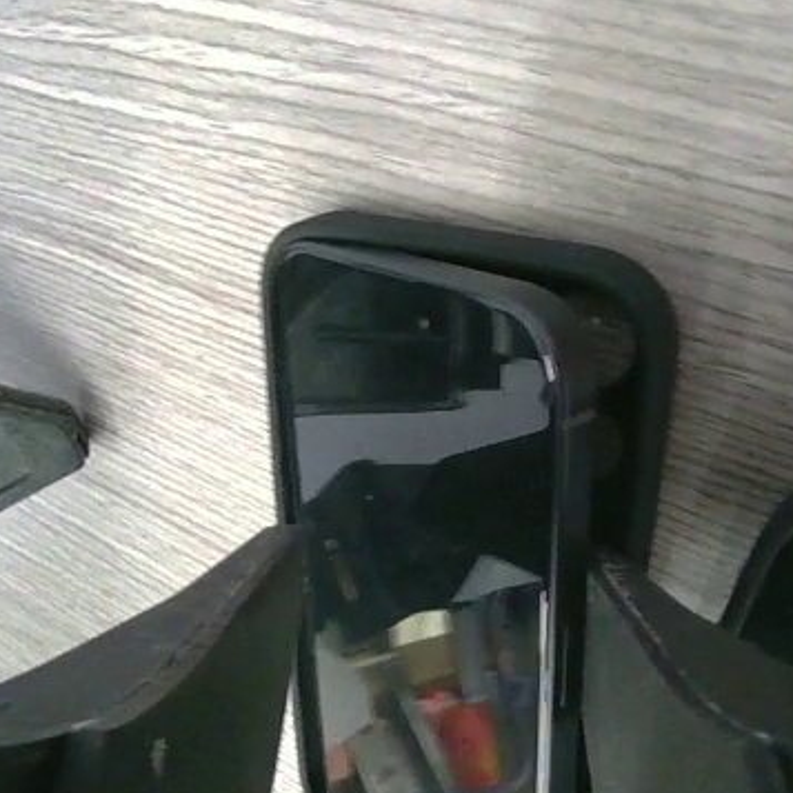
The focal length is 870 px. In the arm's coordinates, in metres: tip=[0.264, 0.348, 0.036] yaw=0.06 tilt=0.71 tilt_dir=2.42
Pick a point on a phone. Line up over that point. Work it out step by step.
Phone: at (432, 385)
Where the gripper would land: (431, 556)
Error right in the picture ≈ 0.000 m
Error up in the picture ≈ 0.031 m
Picture right, in the arm's axes = (cos(yaw), sin(yaw)) = (cos(0.06), sin(0.06)) = (0.998, 0.060)
Picture up, in the arm's axes = (-sin(yaw), cos(yaw)) = (-0.060, 0.998)
Move = error right × picture right + error up × picture up = 0.000 × (0.998, 0.060) + 0.031 × (-0.060, 0.998) = (-0.002, 0.031) m
Target = tip + move = (0.264, 0.348) + (-0.002, 0.031) = (0.262, 0.379) m
Distance to move = √((-0.002)² + 0.031²) = 0.031 m
Already lined up (within 0.02 m)? 0.031 ≥ 0.02, so no
